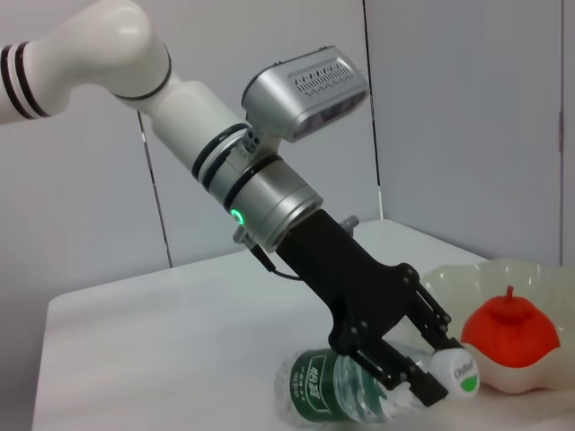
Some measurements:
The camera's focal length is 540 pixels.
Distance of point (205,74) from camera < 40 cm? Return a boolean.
false
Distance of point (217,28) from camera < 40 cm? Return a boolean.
false
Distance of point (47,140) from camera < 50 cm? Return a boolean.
false
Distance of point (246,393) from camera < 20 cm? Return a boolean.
false
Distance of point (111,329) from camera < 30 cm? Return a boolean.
false
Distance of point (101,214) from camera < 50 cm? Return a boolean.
false
